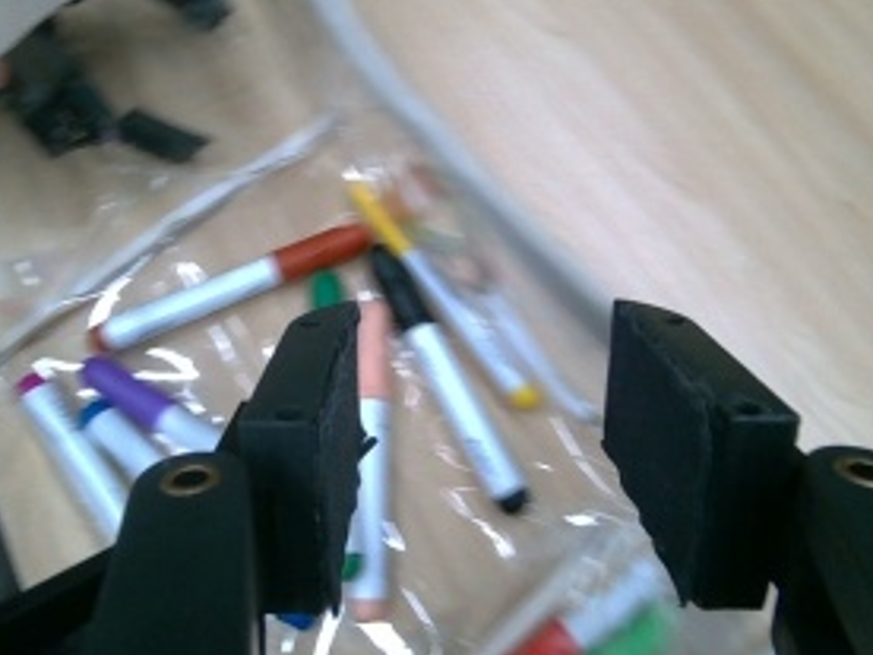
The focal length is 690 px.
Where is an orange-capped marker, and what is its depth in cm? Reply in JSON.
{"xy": [330, 248], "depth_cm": 31.9}
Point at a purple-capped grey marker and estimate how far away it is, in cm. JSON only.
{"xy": [150, 409], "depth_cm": 29.4}
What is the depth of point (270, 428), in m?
0.070
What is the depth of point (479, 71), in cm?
36.5
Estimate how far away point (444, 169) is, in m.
0.347
